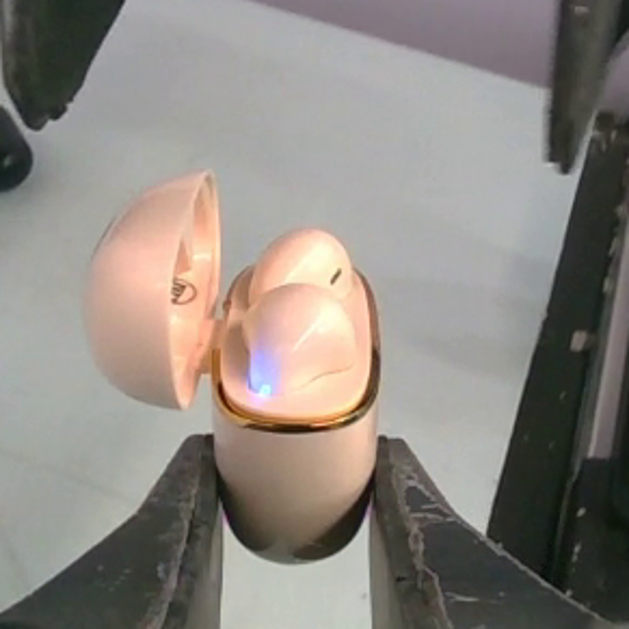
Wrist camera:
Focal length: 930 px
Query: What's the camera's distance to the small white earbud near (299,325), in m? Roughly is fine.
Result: About 0.12 m from the camera.
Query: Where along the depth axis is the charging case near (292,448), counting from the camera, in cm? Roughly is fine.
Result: The camera is 12 cm from the charging case near (292,448).
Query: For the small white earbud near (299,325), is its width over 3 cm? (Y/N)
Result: N
